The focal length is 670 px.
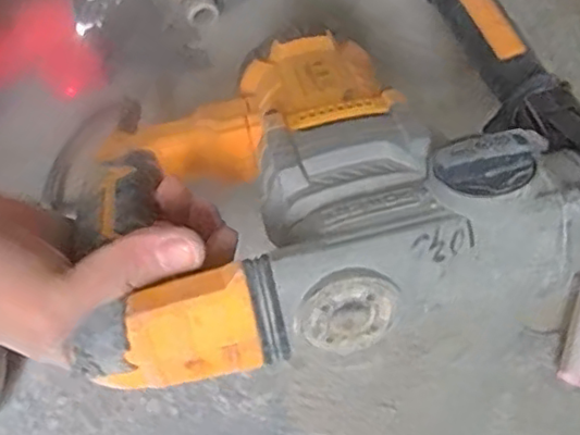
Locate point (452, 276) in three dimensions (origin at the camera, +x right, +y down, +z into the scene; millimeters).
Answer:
(73, 27, 294)

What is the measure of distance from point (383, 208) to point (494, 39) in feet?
0.496

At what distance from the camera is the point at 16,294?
28.6cm

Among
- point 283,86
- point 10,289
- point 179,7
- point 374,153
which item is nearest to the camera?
point 10,289

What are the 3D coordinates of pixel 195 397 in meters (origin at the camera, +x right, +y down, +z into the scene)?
(-0.058, 0.113, 0.437)

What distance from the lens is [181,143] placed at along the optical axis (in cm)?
40.5

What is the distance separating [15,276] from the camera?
28.7cm

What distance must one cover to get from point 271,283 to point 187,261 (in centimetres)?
3.9

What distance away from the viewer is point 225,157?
402mm

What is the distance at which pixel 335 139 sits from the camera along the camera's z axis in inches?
13.23

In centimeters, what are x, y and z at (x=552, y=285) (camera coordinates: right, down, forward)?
(12.6, 3.3, 31.0)

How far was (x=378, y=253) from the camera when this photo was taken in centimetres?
28.6

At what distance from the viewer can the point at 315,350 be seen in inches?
17.61

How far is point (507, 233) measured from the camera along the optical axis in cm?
28.7

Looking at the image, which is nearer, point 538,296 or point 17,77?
point 538,296

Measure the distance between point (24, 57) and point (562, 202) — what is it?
43.1 cm

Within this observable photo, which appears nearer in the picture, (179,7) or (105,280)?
(105,280)

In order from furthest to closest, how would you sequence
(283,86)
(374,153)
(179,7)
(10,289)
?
1. (179,7)
2. (283,86)
3. (374,153)
4. (10,289)

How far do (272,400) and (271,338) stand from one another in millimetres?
146

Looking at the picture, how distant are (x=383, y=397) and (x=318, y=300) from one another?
0.165 metres

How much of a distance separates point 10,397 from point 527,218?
1.112 feet

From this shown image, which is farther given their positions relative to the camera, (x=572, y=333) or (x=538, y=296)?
(x=572, y=333)

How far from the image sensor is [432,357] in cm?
43.0
